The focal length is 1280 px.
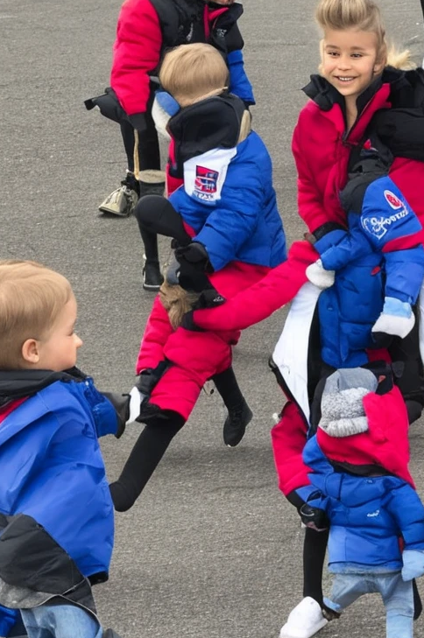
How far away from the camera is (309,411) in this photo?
15.1 ft

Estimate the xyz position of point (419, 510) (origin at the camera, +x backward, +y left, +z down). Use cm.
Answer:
(-375, -61, 56)

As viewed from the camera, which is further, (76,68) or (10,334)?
(76,68)

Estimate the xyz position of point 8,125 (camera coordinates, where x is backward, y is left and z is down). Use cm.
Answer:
(-938, 149, -142)

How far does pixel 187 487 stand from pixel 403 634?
5.63ft

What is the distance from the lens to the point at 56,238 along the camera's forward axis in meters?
7.79

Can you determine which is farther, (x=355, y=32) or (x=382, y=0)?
(x=382, y=0)

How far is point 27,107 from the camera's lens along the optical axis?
9690 mm

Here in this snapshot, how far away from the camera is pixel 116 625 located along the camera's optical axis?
14.1 feet

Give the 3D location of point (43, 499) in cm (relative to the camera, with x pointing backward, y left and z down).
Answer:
(-331, 44, 47)

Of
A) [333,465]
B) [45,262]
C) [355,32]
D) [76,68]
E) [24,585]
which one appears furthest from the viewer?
[76,68]

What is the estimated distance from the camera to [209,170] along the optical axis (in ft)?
16.3

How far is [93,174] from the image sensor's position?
8.62 meters

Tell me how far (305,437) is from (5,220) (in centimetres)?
393

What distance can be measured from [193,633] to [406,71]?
2.35 metres

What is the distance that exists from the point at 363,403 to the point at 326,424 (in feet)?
0.42

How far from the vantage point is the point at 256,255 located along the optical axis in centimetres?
516

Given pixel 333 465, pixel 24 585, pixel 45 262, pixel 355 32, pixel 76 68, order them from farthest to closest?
1. pixel 76 68
2. pixel 45 262
3. pixel 355 32
4. pixel 333 465
5. pixel 24 585

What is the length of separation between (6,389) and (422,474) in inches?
96.6

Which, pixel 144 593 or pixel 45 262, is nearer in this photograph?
pixel 144 593

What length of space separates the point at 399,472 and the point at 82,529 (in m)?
1.02

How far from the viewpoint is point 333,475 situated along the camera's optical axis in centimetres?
387

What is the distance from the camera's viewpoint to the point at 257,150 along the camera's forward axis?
5.05 m
